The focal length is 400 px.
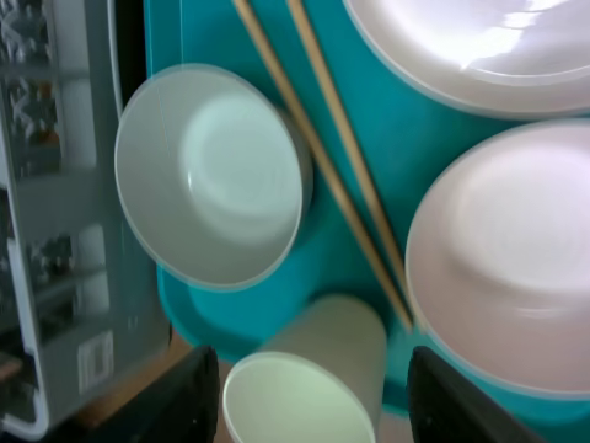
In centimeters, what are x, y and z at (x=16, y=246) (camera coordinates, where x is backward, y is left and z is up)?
(-20.7, 14.1, -1.3)

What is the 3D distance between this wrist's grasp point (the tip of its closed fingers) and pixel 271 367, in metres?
0.096

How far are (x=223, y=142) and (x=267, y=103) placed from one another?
0.245ft

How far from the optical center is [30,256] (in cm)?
21.3

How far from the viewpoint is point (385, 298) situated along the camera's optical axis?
24.1cm

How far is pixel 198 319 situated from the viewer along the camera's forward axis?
0.987ft

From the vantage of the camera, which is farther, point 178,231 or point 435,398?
point 178,231

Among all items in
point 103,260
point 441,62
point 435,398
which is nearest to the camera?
point 435,398

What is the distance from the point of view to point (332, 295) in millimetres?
252

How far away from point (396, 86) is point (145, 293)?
0.218 m

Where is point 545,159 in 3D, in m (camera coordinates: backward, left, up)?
(-0.184, -0.119, 0.030)

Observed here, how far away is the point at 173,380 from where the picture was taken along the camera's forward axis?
2.92 inches

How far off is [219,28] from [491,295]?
0.216 m

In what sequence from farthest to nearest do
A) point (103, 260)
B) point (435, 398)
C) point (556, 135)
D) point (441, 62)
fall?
point (103, 260)
point (441, 62)
point (556, 135)
point (435, 398)

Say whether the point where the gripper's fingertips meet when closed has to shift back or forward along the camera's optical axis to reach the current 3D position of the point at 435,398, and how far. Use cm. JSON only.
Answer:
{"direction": "back", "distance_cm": 2.1}

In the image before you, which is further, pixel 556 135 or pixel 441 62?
pixel 441 62

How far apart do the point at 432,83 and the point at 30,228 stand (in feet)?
0.701

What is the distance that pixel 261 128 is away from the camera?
242mm

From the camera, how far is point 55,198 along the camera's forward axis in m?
0.219

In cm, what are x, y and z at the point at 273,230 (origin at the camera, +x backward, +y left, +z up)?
(-25.3, 1.3, -0.6)

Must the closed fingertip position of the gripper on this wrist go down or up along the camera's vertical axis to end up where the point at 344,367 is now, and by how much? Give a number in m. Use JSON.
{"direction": "down", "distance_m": 0.032}

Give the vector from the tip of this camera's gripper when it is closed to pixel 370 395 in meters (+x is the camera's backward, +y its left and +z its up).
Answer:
(-0.088, -0.031, -0.046)

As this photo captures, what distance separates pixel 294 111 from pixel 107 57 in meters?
0.110

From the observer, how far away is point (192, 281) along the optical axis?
237mm

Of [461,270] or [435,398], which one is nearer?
[435,398]

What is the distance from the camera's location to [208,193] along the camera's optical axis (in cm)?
26.9

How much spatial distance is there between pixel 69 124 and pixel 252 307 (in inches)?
6.27
